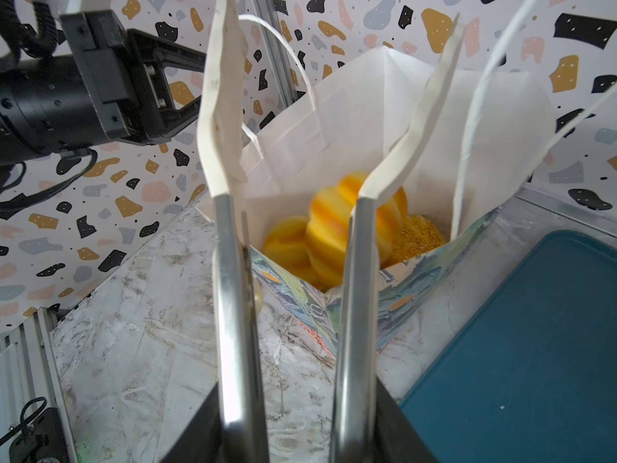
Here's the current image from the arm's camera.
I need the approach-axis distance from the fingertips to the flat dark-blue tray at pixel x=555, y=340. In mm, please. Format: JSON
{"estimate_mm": 149}

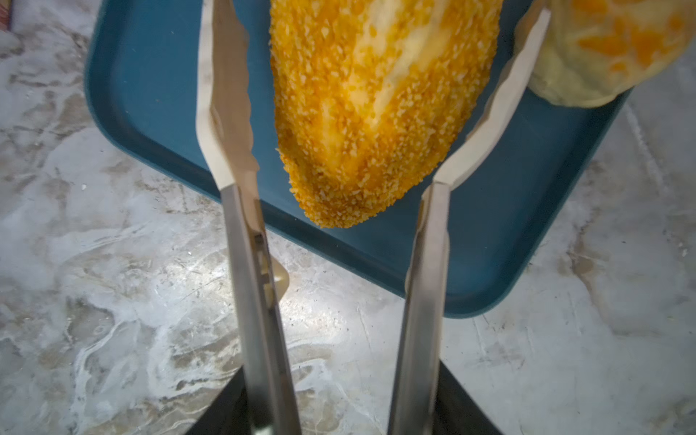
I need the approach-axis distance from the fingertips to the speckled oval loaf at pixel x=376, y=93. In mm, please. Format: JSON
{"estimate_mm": 31}

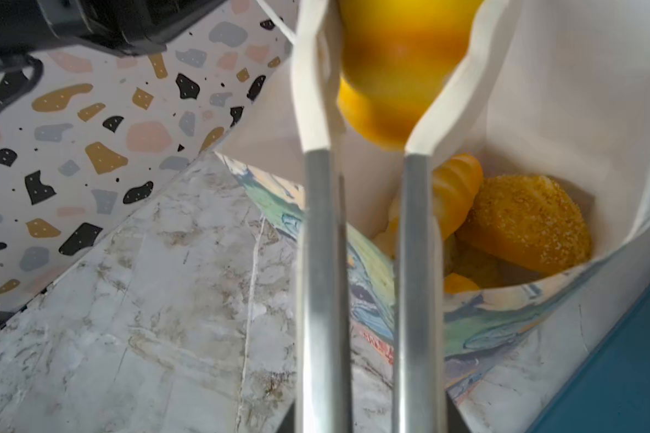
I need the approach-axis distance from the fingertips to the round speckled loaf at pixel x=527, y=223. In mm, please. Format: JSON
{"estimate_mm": 171}

